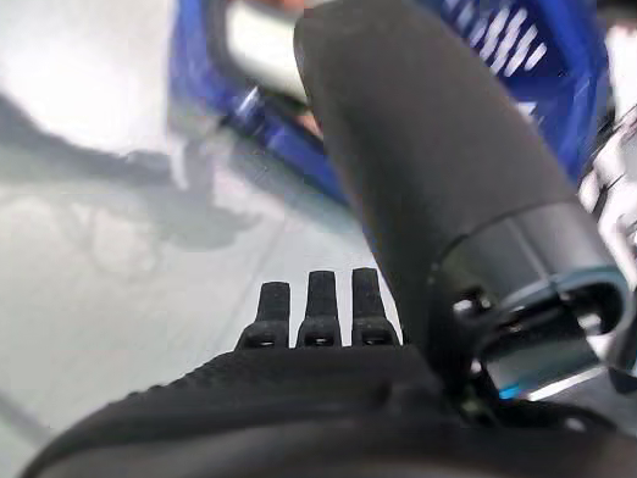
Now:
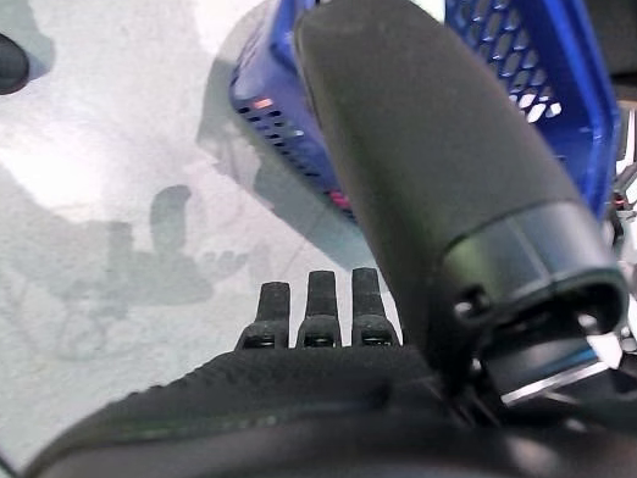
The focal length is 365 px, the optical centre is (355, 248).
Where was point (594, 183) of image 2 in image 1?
[574, 143]
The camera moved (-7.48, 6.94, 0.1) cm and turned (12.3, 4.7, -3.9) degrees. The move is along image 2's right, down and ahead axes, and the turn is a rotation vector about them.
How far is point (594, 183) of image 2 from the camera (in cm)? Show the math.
In image 1: (574, 143)
Lens distortion: small
With the camera's turn undone = (574, 143) rotated by (-12.3, -4.7, 3.9) degrees = (532, 240)
Parallax in x = 532 - 594 = -62 px
Pixels from centre = 532 - 355 = 177 px
Depth = (focal length * move right - pixels from centre * move ahead) / parallax = (365 * (-7.48) - 177 * 0.1) / (-62) = (-2730.2 - 17.7) / (-62) = -2747.9 / (-62) = 44.3 cm
